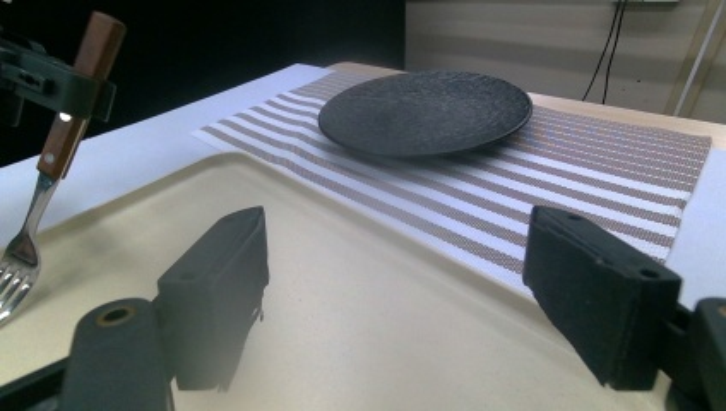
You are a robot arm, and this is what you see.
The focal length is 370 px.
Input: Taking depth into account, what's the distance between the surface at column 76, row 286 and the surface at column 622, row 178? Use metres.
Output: Roughly 0.390 metres.
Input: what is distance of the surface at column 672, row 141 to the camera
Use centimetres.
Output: Its depth is about 30.9 centimetres.
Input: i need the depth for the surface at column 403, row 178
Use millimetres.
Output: 306 millimetres.
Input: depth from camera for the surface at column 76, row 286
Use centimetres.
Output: 24.3 centimetres from the camera.
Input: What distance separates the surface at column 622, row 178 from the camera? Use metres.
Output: I'd estimate 0.275 metres.
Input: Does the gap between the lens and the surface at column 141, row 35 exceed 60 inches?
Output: Nope.
